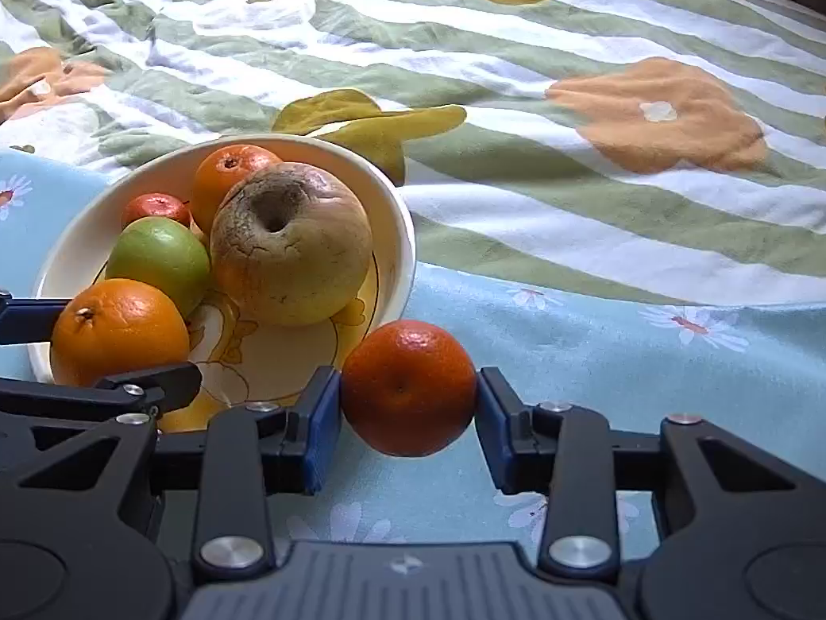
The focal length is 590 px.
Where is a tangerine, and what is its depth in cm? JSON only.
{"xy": [410, 387], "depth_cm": 12.9}
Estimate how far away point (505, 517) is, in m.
0.211
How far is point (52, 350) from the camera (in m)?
0.205
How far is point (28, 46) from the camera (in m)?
0.927
